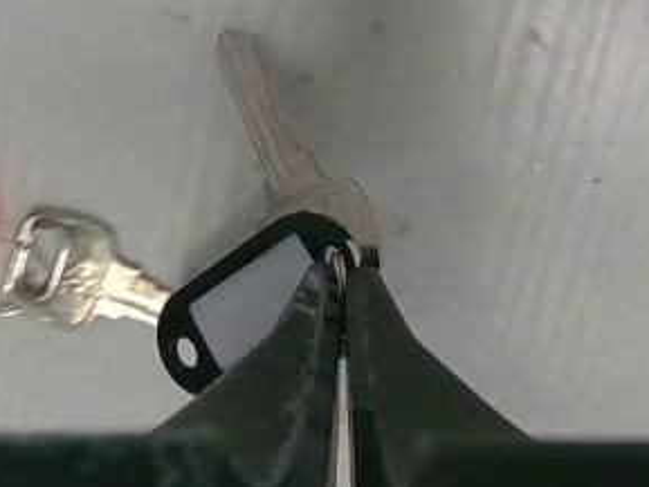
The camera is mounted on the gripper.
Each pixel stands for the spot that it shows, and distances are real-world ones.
the point at (358,122) to the point at (257,436) dist = 96 millimetres
viewer distance to the point at (367,178) = 171 millimetres
the point at (81,84) depth from viewpoint = 168 millimetres
